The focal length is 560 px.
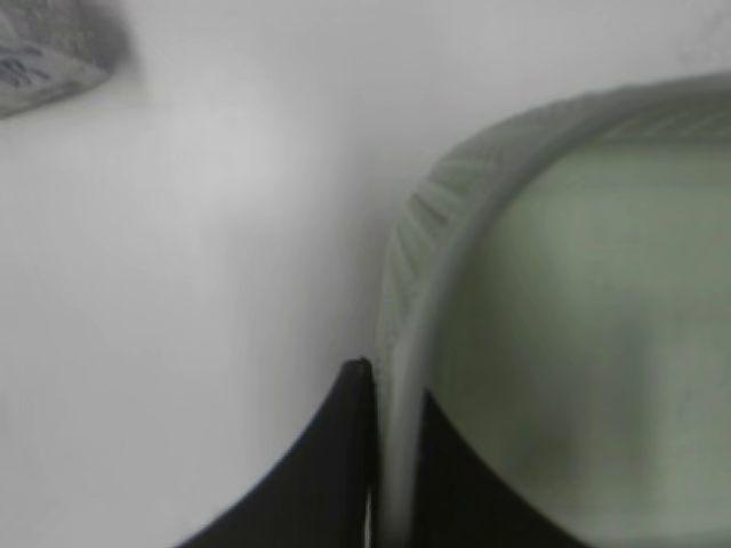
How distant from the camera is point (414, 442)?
0.282ft

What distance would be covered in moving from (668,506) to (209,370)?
19.1 centimetres

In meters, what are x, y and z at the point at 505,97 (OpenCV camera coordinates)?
(0.063, -0.071, 0.254)

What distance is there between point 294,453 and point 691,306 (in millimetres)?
153

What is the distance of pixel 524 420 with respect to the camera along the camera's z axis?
180 mm

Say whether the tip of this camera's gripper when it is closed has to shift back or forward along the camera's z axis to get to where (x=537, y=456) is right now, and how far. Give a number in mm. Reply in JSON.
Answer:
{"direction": "forward", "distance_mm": 62}

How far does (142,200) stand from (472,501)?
8.37 inches

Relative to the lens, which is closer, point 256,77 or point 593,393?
point 593,393

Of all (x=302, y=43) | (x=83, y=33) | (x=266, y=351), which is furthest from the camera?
(x=266, y=351)

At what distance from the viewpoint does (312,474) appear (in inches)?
3.04

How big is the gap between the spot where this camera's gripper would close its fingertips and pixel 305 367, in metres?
0.151

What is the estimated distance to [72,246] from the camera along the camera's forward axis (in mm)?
244

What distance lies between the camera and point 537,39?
25.0 cm

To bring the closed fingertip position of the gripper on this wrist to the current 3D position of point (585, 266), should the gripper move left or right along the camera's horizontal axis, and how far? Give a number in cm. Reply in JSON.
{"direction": "right", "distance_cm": 6.6}

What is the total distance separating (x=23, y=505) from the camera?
263 millimetres

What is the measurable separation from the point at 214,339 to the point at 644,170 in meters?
0.189

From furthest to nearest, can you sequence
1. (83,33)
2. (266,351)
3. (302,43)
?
(266,351)
(302,43)
(83,33)

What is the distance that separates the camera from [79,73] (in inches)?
8.45

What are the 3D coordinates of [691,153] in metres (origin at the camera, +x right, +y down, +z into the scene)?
(0.103, -0.032, 0.179)

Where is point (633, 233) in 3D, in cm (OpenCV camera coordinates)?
(8.4, -0.7, 17.7)

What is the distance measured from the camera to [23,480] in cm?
26.1

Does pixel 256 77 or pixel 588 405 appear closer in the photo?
pixel 588 405

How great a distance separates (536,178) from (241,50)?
0.138m

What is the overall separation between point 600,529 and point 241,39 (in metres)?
0.229

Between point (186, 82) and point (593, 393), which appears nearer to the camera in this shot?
point (593, 393)

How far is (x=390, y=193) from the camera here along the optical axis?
256mm

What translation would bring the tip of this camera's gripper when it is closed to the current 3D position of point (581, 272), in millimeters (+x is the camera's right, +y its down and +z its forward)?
(65, -26, 56)
